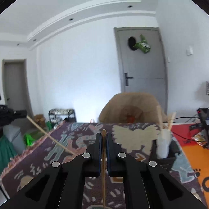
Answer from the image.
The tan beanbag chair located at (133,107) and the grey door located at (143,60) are 118 centimeters apart.
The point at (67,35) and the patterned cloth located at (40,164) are 234 centimeters apart.
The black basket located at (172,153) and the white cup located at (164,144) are 4 centimeters apart.
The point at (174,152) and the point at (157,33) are 202 centimeters apart.
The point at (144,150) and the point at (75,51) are 203 centimeters apart.
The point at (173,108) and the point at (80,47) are 200 centimeters apart.
